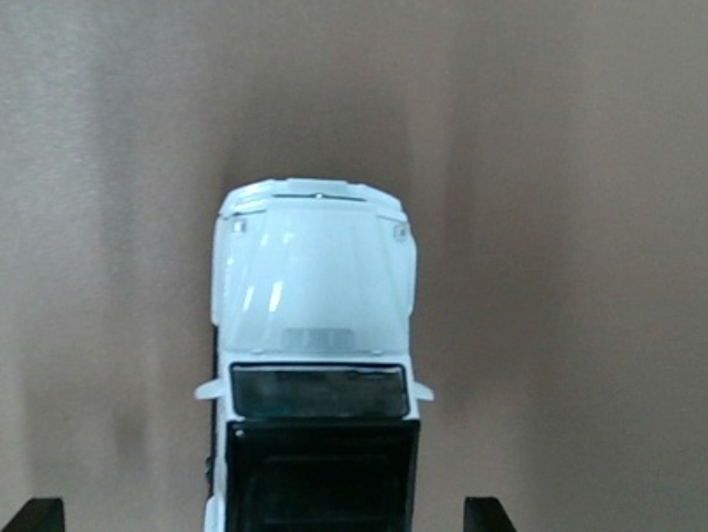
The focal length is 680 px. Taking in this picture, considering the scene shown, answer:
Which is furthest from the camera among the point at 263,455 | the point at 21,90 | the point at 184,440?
the point at 184,440

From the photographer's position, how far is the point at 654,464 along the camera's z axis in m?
0.214

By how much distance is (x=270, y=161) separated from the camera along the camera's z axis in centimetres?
17.9

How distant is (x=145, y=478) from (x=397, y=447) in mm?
80

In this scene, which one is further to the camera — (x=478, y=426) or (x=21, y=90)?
(x=478, y=426)

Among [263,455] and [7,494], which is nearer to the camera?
[263,455]

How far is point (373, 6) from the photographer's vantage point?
0.584 feet

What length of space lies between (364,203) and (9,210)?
9.1cm

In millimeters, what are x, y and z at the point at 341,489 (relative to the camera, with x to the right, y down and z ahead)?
(-3, 47, 144)

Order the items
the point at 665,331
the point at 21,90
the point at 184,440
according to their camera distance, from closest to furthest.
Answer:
the point at 21,90 → the point at 184,440 → the point at 665,331

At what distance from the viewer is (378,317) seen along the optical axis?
0.521ft

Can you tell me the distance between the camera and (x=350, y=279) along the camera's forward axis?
6.14 inches

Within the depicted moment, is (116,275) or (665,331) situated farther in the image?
(665,331)

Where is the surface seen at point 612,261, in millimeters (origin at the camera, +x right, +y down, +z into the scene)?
(75, -1, 202)

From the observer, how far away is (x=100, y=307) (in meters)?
0.176

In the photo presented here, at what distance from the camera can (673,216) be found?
203 millimetres

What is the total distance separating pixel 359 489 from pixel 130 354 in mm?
74

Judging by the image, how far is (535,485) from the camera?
0.208 metres

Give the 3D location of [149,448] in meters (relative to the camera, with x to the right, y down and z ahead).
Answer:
(-0.056, 0.050, 0.183)

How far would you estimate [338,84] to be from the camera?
179mm

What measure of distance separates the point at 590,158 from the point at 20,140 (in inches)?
6.07

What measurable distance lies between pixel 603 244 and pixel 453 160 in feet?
0.169

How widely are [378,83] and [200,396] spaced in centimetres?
9.3
